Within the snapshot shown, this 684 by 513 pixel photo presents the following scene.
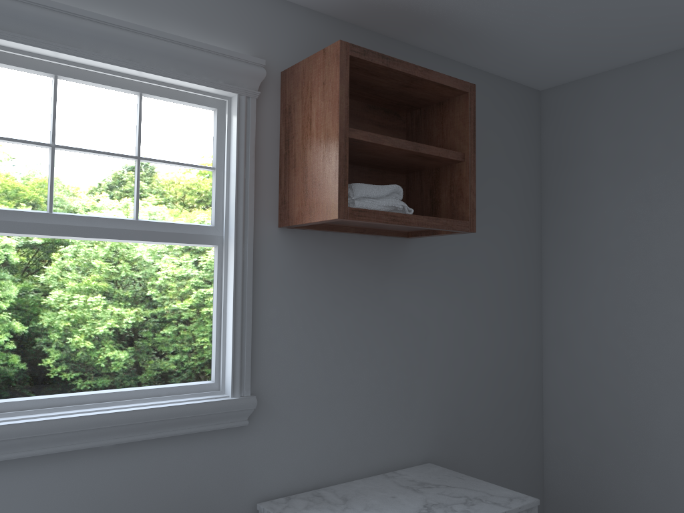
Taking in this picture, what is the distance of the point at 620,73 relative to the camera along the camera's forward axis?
2774 millimetres

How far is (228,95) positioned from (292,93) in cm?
22

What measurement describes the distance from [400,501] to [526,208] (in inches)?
63.9

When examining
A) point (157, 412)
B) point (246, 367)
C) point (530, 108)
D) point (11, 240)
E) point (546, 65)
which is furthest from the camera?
point (11, 240)

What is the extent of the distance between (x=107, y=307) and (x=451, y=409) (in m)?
12.0

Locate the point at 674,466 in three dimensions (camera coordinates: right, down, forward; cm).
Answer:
(141, 89, 251)

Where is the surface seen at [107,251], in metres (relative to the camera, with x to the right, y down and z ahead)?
(-5.32, -0.11, 13.46)

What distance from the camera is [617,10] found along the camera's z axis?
2.22 m

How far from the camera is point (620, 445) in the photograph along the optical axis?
2700 mm

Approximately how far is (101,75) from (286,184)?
68 centimetres

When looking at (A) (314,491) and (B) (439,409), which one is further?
(B) (439,409)

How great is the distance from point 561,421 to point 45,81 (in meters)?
14.3

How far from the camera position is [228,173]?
80.0 inches

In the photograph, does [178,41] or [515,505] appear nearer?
[178,41]

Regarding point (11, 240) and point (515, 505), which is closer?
point (515, 505)

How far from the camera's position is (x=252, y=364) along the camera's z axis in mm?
2032

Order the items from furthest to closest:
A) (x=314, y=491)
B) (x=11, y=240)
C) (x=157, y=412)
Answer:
1. (x=11, y=240)
2. (x=314, y=491)
3. (x=157, y=412)

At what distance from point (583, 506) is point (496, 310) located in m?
1.02

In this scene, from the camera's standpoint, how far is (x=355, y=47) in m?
1.90

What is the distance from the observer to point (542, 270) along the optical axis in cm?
307

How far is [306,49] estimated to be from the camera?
222 centimetres

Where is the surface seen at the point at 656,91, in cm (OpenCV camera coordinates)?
(140, -73, 264)

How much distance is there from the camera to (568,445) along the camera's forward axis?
291cm
